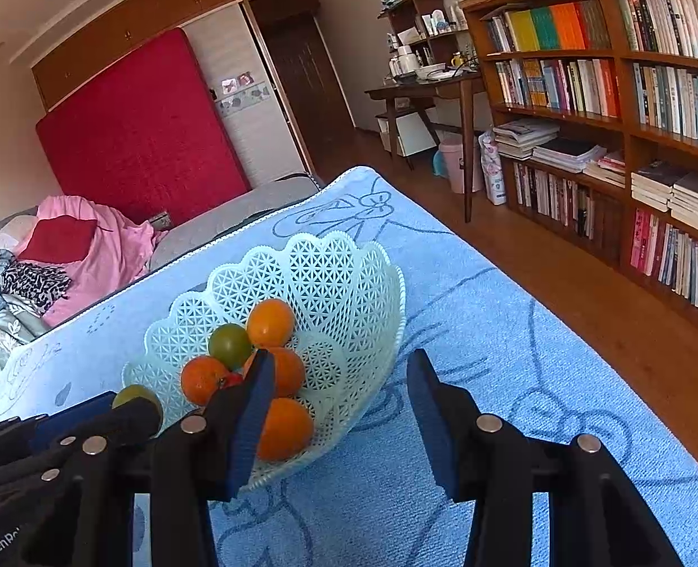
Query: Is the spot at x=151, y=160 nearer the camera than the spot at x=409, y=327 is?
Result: No
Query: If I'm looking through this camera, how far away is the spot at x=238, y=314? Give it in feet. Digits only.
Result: 1.0
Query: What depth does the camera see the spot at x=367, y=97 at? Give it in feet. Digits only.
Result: 13.0
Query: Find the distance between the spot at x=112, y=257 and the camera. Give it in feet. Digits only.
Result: 5.0
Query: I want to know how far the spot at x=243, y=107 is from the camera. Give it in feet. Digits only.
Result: 9.6
